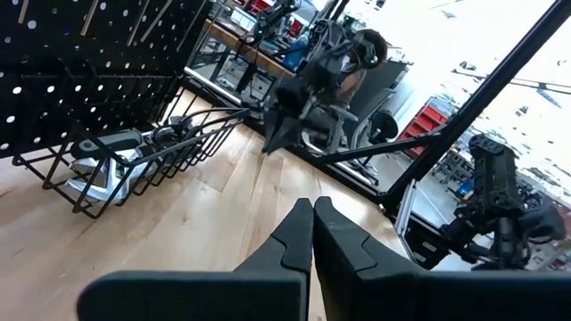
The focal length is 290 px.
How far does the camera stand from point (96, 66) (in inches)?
10.45

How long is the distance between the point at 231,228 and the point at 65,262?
0.172 metres

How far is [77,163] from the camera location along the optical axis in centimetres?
26.4

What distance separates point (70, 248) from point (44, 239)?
18mm

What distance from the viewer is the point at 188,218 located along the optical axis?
0.326m

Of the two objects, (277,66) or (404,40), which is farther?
(404,40)

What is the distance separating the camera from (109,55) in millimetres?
271

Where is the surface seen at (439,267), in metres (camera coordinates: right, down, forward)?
(0.435, 0.298, 0.820)

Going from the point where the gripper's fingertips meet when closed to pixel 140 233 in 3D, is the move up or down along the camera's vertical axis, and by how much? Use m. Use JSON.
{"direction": "down", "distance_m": 0.048}

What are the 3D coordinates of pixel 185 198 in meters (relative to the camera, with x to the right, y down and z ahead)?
(-0.125, 0.043, 0.352)

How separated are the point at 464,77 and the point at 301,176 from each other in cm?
501.3

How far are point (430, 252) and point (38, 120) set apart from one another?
88.4cm

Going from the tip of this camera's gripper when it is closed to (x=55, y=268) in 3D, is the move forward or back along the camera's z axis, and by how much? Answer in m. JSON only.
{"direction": "forward", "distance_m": 0.096}

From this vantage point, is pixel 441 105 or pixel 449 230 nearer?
pixel 449 230

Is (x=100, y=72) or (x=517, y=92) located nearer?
(x=100, y=72)

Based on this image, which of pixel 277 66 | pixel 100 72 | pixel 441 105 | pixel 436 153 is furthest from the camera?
pixel 441 105

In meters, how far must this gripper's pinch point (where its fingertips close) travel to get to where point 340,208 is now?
0.520

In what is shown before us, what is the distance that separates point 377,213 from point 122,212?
0.595 meters

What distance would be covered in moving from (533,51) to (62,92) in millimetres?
826

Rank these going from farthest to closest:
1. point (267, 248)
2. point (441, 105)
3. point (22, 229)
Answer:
1. point (441, 105)
2. point (22, 229)
3. point (267, 248)

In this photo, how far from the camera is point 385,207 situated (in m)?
0.762

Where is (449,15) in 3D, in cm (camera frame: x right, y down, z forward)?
(249.2, -227.0, 440.5)

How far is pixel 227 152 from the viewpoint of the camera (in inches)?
20.53

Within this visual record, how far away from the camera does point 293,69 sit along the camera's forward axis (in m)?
2.056

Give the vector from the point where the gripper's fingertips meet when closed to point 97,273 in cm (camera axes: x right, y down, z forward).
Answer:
(-15.6, 6.6, 11.1)

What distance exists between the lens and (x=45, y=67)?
220 millimetres

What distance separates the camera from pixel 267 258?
0.206 feet
